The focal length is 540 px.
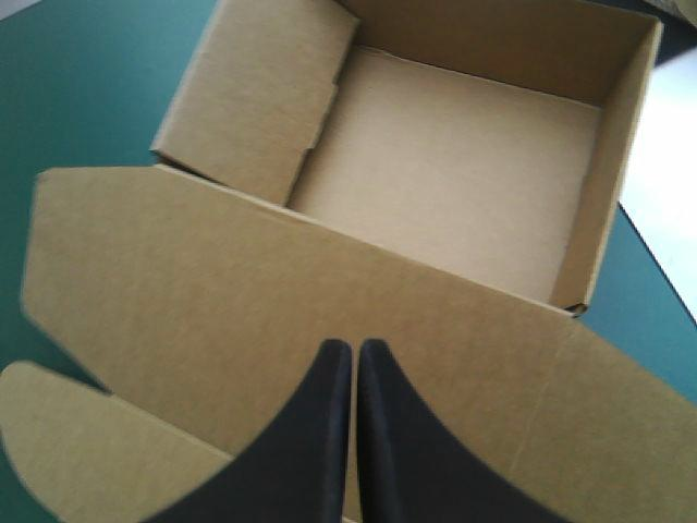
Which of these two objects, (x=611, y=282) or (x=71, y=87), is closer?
(x=611, y=282)

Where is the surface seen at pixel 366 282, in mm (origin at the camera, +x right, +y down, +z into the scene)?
(9, 23, 264)

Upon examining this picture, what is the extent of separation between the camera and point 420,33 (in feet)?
1.415

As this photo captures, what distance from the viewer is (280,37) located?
38.1 cm

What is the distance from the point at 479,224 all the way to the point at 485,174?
0.138 feet

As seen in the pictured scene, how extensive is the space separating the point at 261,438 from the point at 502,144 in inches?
15.56

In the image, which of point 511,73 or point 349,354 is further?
point 511,73

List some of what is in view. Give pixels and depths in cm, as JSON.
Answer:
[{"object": "tucked side wall", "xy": [256, 104], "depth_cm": 37.2}, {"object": "lid", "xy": [219, 274], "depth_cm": 28.4}, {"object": "open tray", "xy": [457, 185], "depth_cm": 43.2}]

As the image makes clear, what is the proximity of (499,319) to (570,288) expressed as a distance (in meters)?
0.102

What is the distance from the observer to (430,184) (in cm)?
43.6

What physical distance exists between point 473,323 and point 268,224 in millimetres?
113

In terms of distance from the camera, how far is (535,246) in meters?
0.408

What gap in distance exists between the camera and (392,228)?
16.99 inches

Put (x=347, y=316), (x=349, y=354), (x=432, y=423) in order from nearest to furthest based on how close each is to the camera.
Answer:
(x=432, y=423), (x=349, y=354), (x=347, y=316)

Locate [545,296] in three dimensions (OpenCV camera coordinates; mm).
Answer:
(144, 44, 394)

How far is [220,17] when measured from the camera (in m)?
0.338

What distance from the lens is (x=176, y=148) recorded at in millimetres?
325

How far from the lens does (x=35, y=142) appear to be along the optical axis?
52.2 cm
